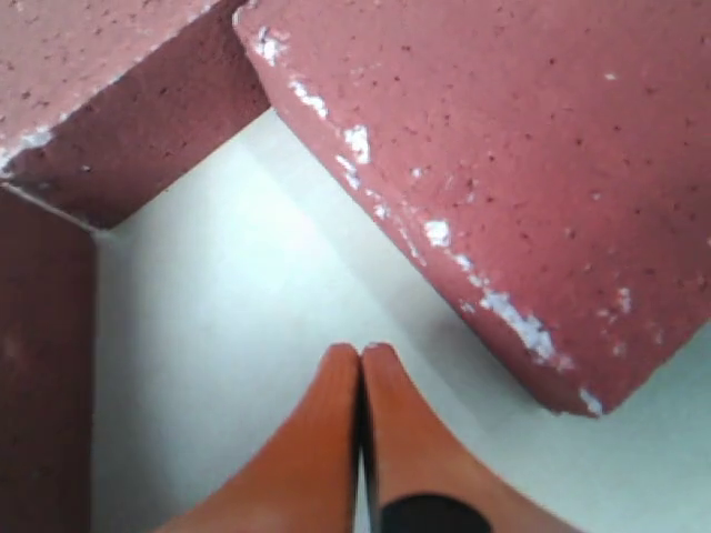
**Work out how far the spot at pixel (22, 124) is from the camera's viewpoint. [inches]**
Maybe 5.2 inches.

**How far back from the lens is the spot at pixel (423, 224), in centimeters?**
Somewhere near 11.1 centimeters.

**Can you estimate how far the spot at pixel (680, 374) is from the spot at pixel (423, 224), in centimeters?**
roughly 8.5 centimeters

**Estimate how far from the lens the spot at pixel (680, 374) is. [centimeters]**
The spot at pixel (680, 374) sits about 14.3 centimeters away.

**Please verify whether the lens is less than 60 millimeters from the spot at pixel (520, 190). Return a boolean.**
false

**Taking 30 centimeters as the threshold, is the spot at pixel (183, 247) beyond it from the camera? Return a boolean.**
false

